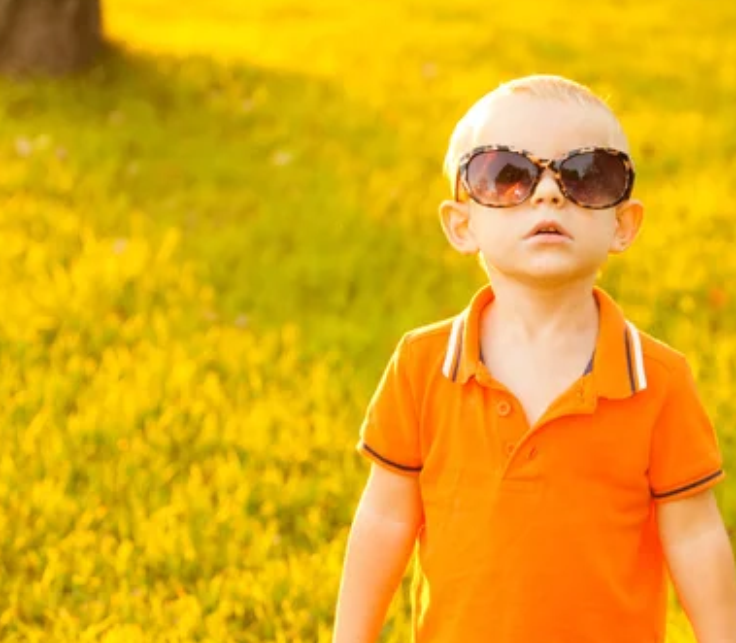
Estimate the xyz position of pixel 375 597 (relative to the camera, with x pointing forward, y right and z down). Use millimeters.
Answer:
(2541, 12, 419)

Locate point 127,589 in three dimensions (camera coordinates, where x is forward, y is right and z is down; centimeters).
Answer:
(395, -57, 63)

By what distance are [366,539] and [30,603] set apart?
1.57 m

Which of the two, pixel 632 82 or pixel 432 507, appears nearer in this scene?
pixel 432 507

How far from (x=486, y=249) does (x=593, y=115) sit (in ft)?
0.80

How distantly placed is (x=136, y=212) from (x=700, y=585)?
14.8 feet

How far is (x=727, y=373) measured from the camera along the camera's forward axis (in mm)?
5359

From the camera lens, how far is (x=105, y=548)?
412cm

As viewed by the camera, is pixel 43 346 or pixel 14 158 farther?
pixel 14 158

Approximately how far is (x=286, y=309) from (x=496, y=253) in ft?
11.6

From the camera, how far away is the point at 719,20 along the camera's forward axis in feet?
39.4

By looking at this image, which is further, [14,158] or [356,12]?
[356,12]

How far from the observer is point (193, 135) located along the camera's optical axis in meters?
7.96

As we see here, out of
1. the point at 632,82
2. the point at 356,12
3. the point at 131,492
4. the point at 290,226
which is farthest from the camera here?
the point at 356,12

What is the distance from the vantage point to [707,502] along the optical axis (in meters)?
2.43

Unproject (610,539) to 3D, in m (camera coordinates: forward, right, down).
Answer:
(2.38, 0.35, 0.31)

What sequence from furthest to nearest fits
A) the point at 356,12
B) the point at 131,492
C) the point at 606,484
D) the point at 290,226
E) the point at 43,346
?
1. the point at 356,12
2. the point at 290,226
3. the point at 43,346
4. the point at 131,492
5. the point at 606,484

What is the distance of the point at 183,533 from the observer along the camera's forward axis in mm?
4185

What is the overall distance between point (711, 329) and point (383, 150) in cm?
244

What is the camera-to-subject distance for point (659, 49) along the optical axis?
35.1 ft

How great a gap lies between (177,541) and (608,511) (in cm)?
200

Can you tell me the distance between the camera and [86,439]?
187 inches

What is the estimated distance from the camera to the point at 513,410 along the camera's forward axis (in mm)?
2358
